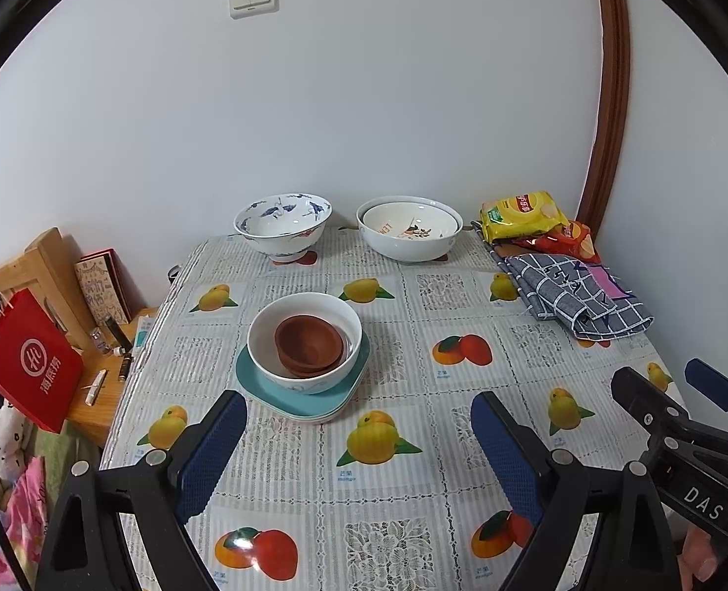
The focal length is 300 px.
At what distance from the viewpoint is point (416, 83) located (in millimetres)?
482

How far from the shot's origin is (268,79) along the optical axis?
44.9 centimetres

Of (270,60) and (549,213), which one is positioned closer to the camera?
(270,60)

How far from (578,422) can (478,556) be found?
0.691 ft

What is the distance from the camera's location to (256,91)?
1.511 feet

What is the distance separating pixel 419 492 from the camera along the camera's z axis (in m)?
0.247

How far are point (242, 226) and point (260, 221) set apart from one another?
0.056 metres

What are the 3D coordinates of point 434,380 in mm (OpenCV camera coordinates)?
(87, 103, 352)

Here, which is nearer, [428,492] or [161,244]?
[428,492]

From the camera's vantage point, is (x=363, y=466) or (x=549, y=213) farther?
(x=549, y=213)

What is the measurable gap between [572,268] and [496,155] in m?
0.299

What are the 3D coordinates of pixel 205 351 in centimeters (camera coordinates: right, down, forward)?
(-22.2, 7.6, 38.0)

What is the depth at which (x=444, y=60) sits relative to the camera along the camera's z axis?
0.448m

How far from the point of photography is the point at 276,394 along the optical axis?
31.4 centimetres

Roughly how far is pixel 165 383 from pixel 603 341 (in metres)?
0.670

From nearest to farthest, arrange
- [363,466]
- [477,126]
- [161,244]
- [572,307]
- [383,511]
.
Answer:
1. [383,511]
2. [363,466]
3. [572,307]
4. [477,126]
5. [161,244]

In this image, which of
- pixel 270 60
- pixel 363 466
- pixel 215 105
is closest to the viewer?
pixel 363 466

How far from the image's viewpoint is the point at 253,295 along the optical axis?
1.541 feet

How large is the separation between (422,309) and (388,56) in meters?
0.477

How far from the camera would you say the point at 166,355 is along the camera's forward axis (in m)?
0.367

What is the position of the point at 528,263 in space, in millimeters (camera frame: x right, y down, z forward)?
(286, -58, 472)

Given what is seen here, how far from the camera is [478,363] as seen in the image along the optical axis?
14.58 inches

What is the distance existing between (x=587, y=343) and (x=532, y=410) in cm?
18.2
